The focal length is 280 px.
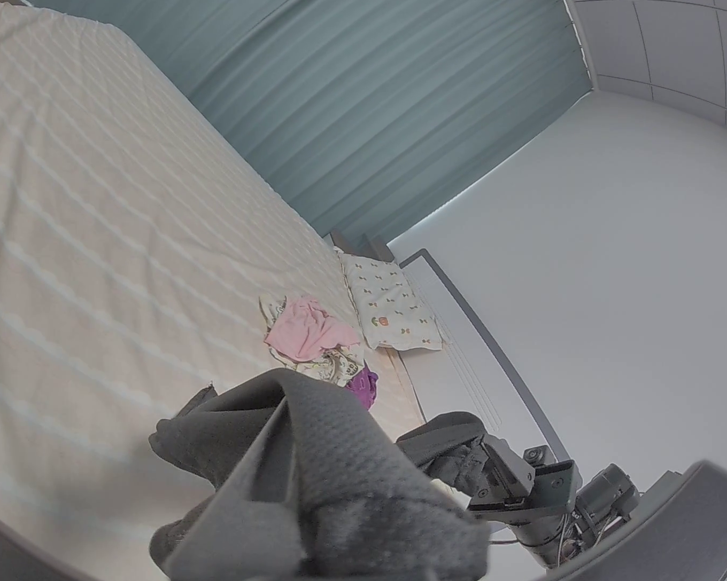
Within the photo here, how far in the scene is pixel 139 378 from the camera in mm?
280

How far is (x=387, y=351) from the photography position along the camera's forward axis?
135.4 centimetres

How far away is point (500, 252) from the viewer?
4.861ft

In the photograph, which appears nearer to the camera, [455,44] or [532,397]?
[532,397]

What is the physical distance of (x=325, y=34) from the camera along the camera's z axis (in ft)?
3.644

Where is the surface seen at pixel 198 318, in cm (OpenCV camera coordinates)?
(-28.4, 5.5, 43.1)

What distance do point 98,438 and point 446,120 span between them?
6.754 feet

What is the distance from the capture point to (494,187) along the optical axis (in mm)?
1785

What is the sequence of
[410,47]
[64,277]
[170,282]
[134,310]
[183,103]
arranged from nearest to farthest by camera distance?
1. [64,277]
2. [134,310]
3. [170,282]
4. [183,103]
5. [410,47]

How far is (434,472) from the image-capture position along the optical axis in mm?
213

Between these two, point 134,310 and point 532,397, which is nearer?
point 134,310

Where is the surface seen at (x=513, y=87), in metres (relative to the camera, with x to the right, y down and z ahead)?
(1.117, -1.353, 1.533)

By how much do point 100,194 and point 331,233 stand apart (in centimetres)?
162.4

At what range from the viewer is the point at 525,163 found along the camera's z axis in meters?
1.729

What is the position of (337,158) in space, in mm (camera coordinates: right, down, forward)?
(-146, -816, 1598)

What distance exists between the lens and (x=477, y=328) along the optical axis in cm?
131.0

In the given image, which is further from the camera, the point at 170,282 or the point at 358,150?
the point at 358,150

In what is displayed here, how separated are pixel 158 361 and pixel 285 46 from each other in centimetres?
161.6

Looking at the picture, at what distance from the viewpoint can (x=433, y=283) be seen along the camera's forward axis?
1609 mm

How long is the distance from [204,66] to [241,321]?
4.838 ft

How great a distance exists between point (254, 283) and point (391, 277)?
1.050m

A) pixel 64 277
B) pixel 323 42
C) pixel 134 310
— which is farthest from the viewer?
pixel 323 42

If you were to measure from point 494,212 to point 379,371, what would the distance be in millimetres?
1241
